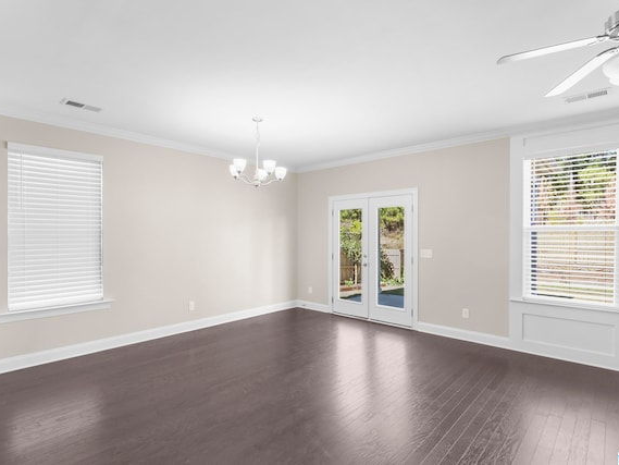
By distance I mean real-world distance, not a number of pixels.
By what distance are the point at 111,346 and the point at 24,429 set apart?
1869 mm

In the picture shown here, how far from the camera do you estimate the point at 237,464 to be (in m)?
2.19

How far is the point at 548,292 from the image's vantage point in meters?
4.26

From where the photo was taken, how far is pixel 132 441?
2.42 metres

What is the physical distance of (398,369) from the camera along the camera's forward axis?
3750mm

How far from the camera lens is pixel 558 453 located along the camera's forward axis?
235 centimetres

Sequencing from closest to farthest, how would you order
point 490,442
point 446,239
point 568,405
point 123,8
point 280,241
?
point 123,8
point 490,442
point 568,405
point 446,239
point 280,241

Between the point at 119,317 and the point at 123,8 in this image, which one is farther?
the point at 119,317

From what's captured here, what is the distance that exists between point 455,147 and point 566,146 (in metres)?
1.26

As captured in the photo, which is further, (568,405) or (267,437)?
(568,405)

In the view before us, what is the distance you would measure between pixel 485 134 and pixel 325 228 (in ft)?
9.84

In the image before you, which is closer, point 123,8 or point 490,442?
point 123,8

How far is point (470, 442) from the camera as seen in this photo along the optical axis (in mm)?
2454

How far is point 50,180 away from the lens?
3.94 metres

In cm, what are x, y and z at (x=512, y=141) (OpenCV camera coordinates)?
(252, -114, 443)

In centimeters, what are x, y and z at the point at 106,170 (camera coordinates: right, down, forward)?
(-252, -77, 433)

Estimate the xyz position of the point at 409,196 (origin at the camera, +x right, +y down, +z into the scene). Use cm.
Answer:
(153, -55, 543)

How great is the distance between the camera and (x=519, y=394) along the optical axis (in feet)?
10.5

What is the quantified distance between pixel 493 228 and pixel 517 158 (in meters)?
0.90

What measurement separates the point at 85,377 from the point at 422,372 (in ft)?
11.2

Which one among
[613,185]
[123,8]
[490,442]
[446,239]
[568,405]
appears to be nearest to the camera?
[123,8]

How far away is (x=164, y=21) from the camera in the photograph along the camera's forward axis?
218 cm

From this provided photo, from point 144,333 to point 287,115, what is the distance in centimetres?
338
